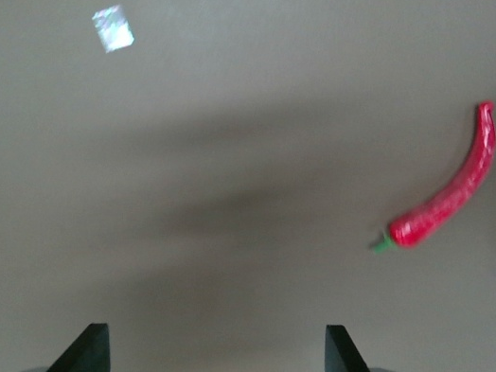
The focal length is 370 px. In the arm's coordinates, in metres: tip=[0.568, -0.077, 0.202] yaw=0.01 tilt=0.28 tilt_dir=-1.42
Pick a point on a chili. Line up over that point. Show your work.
Chili: at (447, 195)
Where the gripper would land: (221, 181)
Gap right in the image ≈ 0.223 m
Gap up in the image ≈ -0.018 m
Image right, in the arm's axes = (cos(yaw), sin(yaw)) = (cos(0.01), sin(0.01)) = (1.000, 0.010)
Image up, in the arm's axes = (-sin(yaw), cos(yaw)) = (-0.010, 1.000)
Move = gap right × image right + gap up × image up = 0.223 × (1.000, 0.010) + (-0.018) × (-0.010, 1.000) = (0.223, -0.016) m
New position = tip + move = (0.568, -0.077) + (0.223, -0.016) = (0.791, -0.093) m
Length of the move = √(0.223² + (-0.016)²) = 0.224 m
Lined up already (within 0.02 m)? 0.224 ≥ 0.02, so no
